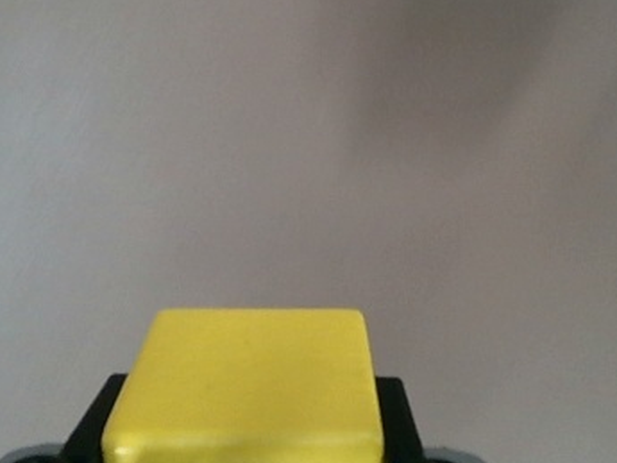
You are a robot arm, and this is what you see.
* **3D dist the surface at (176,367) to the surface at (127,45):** 16.9 centimetres
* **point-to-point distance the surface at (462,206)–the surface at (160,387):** 20.1 centimetres
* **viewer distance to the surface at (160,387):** 14.4 centimetres
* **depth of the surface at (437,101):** 29.2 centimetres
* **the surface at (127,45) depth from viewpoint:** 27.5 centimetres
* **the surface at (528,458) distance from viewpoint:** 37.7 centimetres
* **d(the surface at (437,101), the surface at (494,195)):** 5.3 centimetres
